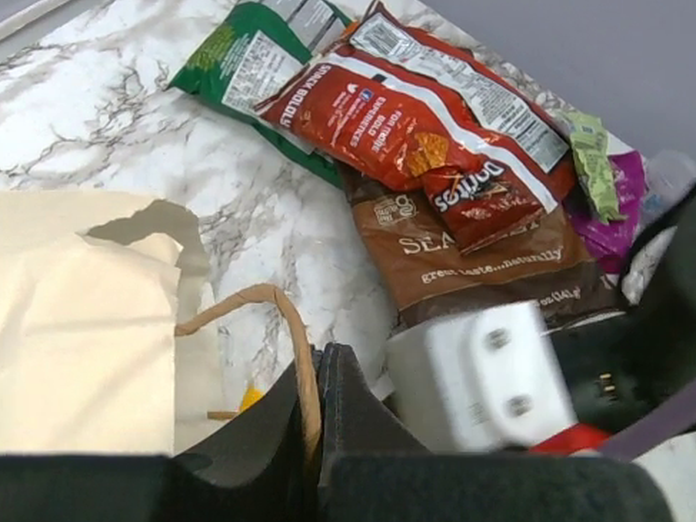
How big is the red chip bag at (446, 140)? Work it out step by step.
True span: about 21.5 cm
Endpoints: (321, 56), (550, 210)
Apparent span = sqrt((550 - 321)^2 + (210 - 56)^2) = 276 px
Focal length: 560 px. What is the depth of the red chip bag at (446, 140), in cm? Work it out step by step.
Depth = focal length * true span / apparent span = 560 * 21.5 / 276 = 43.6 cm
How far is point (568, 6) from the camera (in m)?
0.597
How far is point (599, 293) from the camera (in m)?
0.405
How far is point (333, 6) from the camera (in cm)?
54.7
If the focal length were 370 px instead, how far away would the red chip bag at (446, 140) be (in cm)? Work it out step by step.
Depth = focal length * true span / apparent span = 370 * 21.5 / 276 = 28.8 cm
